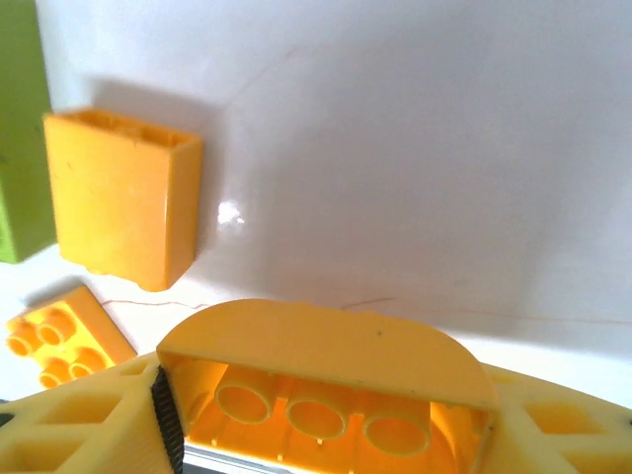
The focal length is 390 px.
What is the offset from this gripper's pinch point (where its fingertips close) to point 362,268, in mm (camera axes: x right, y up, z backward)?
(11, 25, -8)

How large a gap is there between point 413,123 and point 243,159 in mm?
41

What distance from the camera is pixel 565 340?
9.9cm

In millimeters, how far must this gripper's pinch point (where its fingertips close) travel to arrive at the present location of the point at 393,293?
29

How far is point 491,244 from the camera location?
92 millimetres

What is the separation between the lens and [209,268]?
0.11 metres

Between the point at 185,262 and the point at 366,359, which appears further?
the point at 185,262

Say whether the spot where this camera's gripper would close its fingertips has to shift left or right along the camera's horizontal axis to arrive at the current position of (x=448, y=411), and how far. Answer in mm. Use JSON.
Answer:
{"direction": "right", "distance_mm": 26}

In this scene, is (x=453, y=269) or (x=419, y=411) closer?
(x=419, y=411)

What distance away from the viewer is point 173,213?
0.296ft

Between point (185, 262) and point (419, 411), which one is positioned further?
point (185, 262)

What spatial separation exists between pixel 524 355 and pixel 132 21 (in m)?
0.13

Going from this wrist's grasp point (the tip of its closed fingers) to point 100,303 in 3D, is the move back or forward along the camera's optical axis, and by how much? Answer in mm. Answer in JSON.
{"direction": "forward", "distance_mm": 33}

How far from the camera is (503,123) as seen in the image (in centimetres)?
8.0

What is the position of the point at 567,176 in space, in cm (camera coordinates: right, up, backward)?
(5.4, 1.3, -8.2)

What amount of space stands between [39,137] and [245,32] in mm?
60

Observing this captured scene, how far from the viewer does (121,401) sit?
0.224 ft

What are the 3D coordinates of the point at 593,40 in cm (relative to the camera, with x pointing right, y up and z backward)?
(5.2, 3.6, -7.1)

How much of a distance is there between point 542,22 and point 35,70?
0.367ft

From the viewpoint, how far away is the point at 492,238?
0.09 m

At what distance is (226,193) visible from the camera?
10.0 cm

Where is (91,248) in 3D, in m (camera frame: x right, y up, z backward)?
(-0.056, -0.003, -0.098)

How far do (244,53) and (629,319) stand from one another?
11.0cm

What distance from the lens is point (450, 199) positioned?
3.52 inches

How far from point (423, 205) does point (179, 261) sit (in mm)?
64
